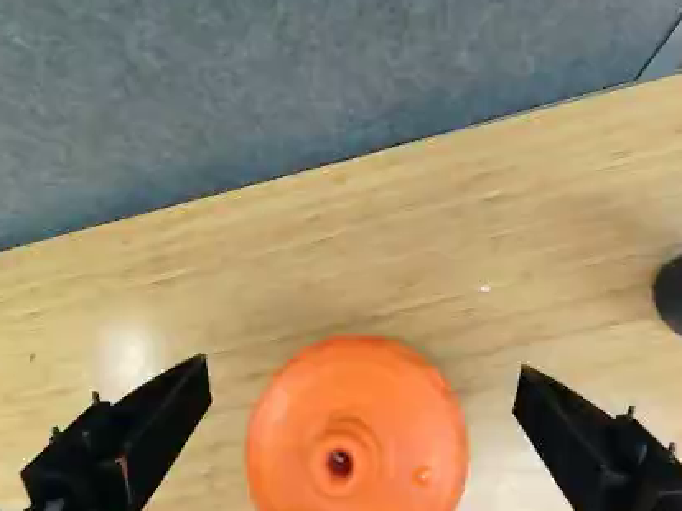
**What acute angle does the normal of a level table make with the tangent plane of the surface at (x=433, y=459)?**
72 deg

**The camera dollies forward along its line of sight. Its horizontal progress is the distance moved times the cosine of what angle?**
70 deg

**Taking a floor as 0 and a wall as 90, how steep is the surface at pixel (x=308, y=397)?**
17 deg

